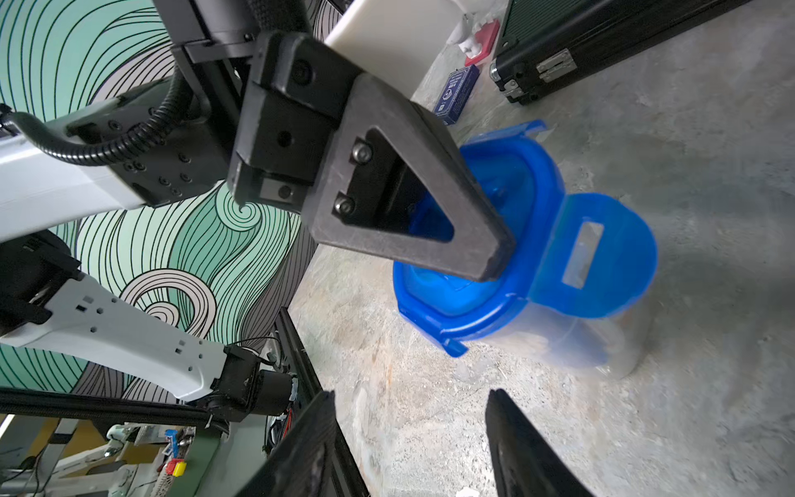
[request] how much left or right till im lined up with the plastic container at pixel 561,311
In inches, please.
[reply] right by 1.7
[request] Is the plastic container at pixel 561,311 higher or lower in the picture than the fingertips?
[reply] higher
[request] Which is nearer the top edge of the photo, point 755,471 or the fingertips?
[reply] the fingertips
